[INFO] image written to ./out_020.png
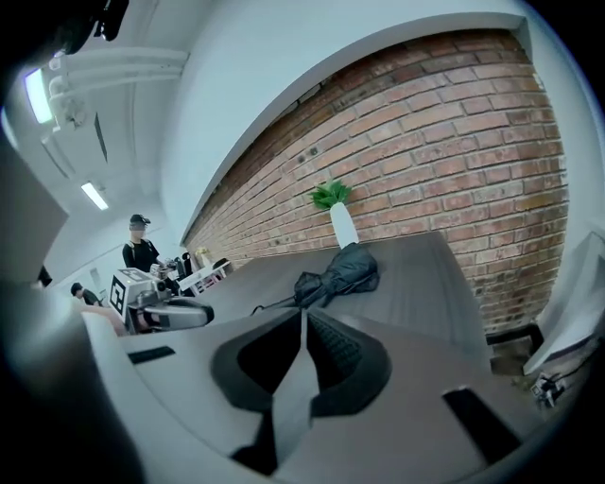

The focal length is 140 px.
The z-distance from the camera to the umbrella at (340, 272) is 34.0 cm.
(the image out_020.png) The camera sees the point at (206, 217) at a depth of 152.4 cm.
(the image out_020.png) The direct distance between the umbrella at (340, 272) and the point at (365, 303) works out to 9.3 cm.
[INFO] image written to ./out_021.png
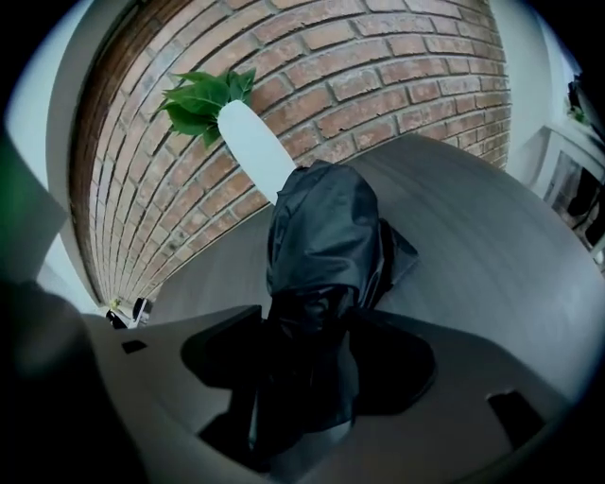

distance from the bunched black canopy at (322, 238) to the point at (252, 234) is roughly 25.9 cm
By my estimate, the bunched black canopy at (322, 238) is 9.1 cm from the camera.
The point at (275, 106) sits 22.3 cm from the camera.
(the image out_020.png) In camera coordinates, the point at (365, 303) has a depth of 29.3 cm.
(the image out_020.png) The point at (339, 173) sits 54.4 cm from the camera.
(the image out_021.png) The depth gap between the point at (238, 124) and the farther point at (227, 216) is 22.8 cm.
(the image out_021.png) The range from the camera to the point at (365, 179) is 23.4 cm.
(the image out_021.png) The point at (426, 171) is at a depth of 17.1 cm.
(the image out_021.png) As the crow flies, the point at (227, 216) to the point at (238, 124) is 27.9 cm.
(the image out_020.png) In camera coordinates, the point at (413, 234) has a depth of 46.2 cm.
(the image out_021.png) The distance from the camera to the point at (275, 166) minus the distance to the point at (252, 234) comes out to -10.9 cm.
